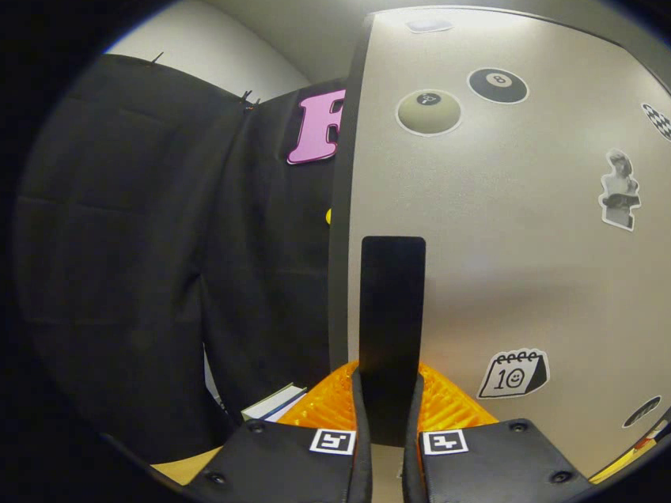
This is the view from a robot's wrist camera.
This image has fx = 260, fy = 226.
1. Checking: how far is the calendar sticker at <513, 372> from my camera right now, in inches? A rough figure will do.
4 inches, roughly.
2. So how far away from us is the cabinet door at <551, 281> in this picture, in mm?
It's roughly 105 millimetres from the lens.
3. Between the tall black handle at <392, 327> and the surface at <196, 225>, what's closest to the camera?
It looks like the tall black handle at <392, 327> is nearer.
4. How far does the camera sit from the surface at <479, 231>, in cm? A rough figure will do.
Looks like 13 centimetres.
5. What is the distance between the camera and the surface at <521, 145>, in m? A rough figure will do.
Depth: 0.11 metres.
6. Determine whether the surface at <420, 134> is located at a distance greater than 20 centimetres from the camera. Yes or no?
no
